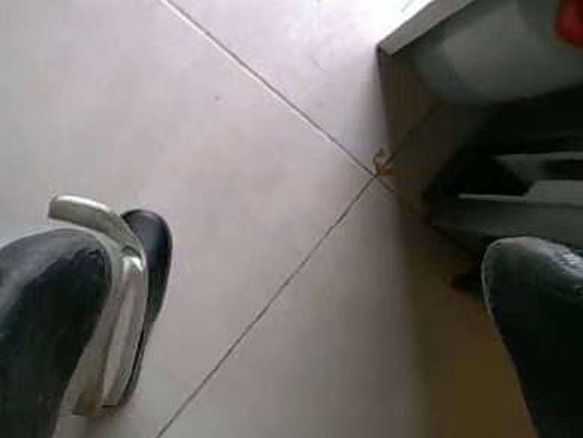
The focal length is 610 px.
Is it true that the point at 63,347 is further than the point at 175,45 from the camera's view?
No

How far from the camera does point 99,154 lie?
2.033 feet

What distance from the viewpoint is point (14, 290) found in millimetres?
70

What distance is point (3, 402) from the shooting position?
2.52 inches

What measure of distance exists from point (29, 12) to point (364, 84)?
36.1 cm

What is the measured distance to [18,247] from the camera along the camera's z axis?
80mm

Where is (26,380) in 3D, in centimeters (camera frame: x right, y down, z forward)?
(-3.2, 1.9, 7.0)

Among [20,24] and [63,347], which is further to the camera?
[20,24]

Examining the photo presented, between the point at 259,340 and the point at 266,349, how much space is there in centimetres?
1.3

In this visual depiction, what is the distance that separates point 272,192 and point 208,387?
227 millimetres

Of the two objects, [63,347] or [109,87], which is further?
[109,87]

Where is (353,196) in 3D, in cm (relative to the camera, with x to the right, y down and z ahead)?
(6.8, -2.5, 67.6)

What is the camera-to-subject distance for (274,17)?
63.8cm

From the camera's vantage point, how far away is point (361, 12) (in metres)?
0.652

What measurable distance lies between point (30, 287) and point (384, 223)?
0.626 meters

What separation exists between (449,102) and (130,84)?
0.335 m

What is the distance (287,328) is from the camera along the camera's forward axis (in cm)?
67.6

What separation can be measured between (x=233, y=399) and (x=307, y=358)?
0.307 feet

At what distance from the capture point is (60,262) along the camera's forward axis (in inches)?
3.26

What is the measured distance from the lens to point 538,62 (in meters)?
0.469

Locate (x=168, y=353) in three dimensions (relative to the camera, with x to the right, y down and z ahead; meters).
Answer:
(-0.135, 0.146, 0.650)
